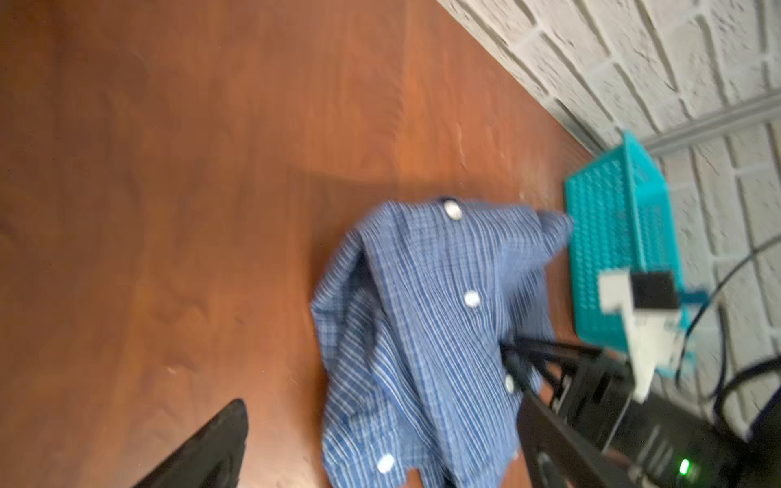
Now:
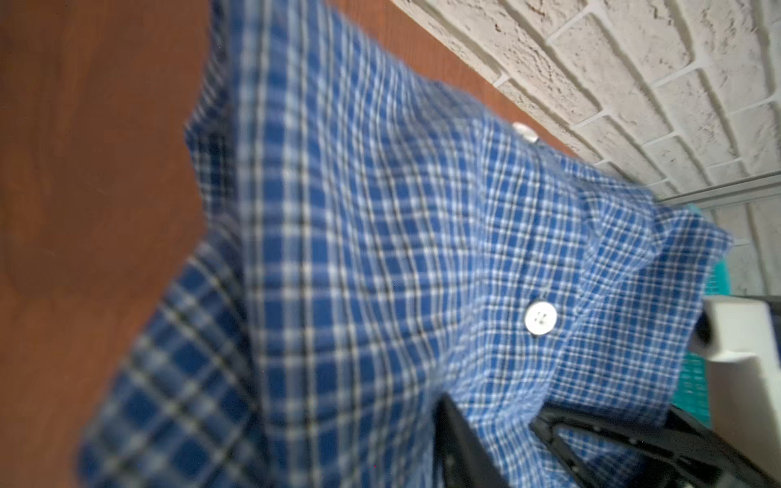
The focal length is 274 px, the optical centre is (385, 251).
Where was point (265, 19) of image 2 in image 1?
moved
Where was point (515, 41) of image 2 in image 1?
out of view
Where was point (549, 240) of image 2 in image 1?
moved
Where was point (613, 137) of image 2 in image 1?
[553, 64]
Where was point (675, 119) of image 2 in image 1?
[610, 39]
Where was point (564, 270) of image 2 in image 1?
moved
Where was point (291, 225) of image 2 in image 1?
moved
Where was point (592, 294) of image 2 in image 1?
moved
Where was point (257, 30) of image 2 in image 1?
moved
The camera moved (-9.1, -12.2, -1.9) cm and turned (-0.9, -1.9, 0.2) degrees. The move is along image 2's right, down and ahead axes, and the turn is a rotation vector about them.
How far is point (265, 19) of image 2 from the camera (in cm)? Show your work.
In image 1: it moved, so can't triangulate
Depth by eye ≈ 5.5 cm
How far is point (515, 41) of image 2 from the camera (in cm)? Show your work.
In image 1: out of view, so can't triangulate
Depth by eye ≈ 31.9 cm
